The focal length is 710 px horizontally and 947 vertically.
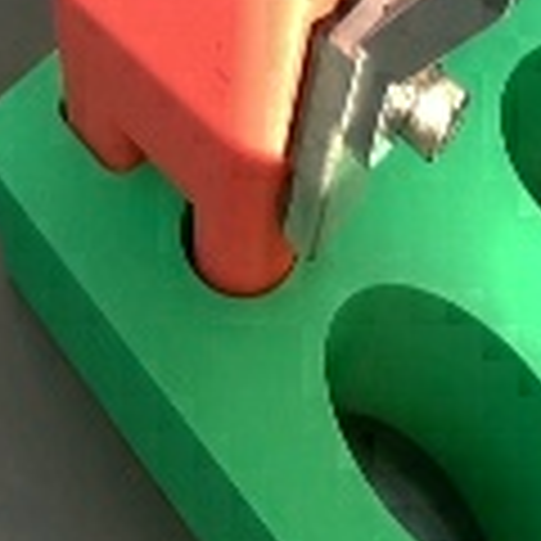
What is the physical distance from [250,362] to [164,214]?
33mm

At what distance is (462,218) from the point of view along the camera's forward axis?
166mm

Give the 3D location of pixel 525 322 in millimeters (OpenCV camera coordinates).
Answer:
(51, 8, 156)

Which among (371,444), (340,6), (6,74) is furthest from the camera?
(6,74)

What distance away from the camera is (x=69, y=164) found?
0.529 feet

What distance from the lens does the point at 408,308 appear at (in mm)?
162

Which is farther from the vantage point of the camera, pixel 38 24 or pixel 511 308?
pixel 38 24

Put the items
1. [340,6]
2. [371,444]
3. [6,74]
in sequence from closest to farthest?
[340,6] → [371,444] → [6,74]

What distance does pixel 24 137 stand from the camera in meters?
0.16

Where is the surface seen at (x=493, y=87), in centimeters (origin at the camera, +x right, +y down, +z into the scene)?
(5.4, -3.4, 18.4)

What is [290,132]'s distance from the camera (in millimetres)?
128

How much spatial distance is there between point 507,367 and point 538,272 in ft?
0.06

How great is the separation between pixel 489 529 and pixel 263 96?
107 mm

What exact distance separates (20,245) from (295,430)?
0.259 ft

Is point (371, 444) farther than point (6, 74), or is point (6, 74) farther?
point (6, 74)

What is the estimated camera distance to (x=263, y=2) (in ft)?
0.35

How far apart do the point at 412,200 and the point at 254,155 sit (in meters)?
0.05

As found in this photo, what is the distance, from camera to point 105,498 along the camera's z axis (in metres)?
0.18

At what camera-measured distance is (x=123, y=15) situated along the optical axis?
13.0 cm

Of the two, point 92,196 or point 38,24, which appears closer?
point 92,196

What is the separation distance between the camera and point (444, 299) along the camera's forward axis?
0.16 meters

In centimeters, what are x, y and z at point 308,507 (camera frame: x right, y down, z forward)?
(0.6, 3.2, 13.4)

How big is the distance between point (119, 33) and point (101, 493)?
0.09 meters
